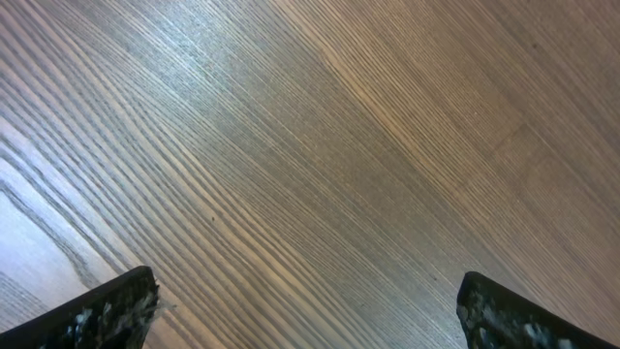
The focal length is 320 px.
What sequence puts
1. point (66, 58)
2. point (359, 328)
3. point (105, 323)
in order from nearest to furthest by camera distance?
1. point (105, 323)
2. point (66, 58)
3. point (359, 328)

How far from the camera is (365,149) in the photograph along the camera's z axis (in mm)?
255

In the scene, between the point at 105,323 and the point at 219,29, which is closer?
the point at 105,323

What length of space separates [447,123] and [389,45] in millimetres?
81

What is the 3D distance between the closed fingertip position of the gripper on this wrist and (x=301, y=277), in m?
0.16

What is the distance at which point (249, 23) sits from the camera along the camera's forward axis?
9.34 inches

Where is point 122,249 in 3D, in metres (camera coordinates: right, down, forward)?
(-0.139, 0.055, 0.230)

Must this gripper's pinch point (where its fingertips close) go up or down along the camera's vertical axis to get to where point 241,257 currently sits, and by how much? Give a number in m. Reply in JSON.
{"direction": "down", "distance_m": 0.030}

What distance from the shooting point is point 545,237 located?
0.931 feet

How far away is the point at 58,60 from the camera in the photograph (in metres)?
0.22

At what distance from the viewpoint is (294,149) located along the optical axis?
24.6 cm

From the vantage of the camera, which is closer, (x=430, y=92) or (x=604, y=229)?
(x=430, y=92)

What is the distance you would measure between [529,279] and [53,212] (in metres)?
0.39

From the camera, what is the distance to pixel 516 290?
0.28 meters

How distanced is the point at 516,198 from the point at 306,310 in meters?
0.21

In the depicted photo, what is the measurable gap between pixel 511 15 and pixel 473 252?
0.685 ft

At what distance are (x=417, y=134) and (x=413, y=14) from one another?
0.324 feet

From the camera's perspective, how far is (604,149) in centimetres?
29.0

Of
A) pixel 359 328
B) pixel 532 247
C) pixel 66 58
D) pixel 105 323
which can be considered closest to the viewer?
pixel 105 323

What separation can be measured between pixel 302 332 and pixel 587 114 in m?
0.32

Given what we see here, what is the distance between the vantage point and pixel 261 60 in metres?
0.24

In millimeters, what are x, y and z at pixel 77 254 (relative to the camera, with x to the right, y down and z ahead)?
(-169, 57, 226)

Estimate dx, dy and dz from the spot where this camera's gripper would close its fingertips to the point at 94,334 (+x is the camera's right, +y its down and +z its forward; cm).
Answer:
(-4.7, 0.2, -2.6)

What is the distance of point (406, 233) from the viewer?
0.26m

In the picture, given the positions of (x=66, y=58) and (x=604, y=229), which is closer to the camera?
(x=66, y=58)

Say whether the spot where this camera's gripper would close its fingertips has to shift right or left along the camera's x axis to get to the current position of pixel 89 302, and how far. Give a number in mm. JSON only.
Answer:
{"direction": "left", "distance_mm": 48}

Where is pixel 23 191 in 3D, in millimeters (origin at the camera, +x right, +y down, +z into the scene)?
(-202, 11, 218)
